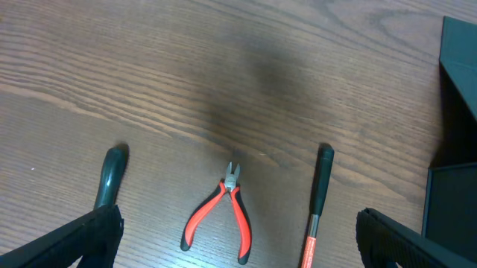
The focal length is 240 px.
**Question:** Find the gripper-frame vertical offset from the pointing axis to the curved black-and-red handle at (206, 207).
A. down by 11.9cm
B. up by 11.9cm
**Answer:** A

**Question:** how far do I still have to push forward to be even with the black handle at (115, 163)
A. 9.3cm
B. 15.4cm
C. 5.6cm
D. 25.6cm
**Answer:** B

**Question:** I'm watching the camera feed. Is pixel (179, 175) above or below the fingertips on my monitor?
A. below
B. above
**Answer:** B

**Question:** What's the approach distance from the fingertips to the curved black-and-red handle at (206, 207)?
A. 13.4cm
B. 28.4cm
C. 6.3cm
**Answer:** A

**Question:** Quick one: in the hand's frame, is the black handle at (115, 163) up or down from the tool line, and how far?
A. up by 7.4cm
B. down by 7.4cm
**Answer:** B

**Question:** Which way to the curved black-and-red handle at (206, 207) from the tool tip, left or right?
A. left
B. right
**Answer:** A

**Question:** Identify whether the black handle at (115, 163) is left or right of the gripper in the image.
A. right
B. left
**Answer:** B

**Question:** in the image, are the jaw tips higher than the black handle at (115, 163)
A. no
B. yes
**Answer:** A

